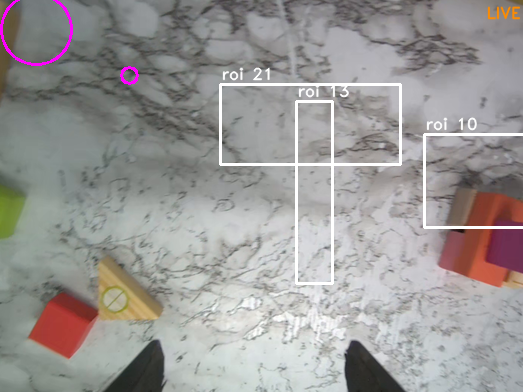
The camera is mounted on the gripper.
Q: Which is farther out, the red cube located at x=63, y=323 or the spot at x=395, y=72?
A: That's the spot at x=395, y=72.
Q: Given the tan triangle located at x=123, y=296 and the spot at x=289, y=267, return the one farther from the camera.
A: The spot at x=289, y=267 is further.
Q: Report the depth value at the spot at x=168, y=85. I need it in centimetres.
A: Somewhere near 18.0 centimetres.
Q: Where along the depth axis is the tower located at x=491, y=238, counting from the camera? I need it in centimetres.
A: That's 18.4 centimetres.
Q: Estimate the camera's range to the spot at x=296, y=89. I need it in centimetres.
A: I'd estimate 19.2 centimetres.
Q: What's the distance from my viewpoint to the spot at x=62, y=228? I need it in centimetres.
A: Roughly 17.5 centimetres.
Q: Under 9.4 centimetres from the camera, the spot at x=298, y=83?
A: no
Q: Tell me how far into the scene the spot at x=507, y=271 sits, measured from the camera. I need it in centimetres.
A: About 18.9 centimetres.
